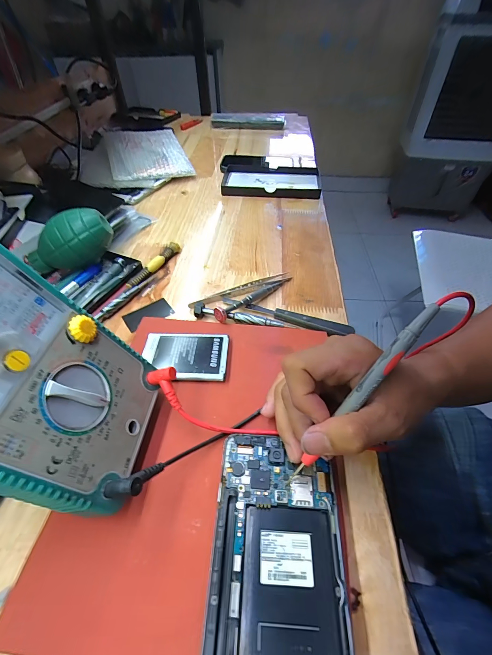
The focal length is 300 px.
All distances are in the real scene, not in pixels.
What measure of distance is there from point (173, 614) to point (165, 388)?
12.9 centimetres

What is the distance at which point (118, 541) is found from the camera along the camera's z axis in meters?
0.189

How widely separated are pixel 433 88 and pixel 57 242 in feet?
8.330

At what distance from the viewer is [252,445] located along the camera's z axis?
8.81 inches

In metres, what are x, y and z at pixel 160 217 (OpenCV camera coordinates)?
(-0.139, -0.179, 0.489)

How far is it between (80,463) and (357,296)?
4.764 ft

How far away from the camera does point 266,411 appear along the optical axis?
9.25 inches

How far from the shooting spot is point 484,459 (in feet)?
1.192

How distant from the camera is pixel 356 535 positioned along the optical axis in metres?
0.197

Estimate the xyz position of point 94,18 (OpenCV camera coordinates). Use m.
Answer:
(-0.420, -0.857, 0.827)

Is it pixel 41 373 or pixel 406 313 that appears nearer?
pixel 41 373

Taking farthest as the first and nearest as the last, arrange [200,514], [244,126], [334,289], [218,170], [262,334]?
[244,126], [218,170], [334,289], [262,334], [200,514]

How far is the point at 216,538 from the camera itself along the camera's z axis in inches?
7.32

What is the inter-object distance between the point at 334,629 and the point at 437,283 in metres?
1.225

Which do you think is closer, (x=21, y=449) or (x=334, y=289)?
(x=21, y=449)

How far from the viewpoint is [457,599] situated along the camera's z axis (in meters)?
0.314

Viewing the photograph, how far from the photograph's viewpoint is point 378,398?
19.1cm

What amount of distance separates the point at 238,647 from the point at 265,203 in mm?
530

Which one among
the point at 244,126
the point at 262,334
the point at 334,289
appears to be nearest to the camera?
the point at 262,334

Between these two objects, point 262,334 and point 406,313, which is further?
point 406,313

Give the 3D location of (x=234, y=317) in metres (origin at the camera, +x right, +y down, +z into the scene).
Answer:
(-0.012, -0.010, 0.320)

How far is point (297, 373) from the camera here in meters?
0.185

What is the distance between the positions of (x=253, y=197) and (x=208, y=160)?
7.93 inches
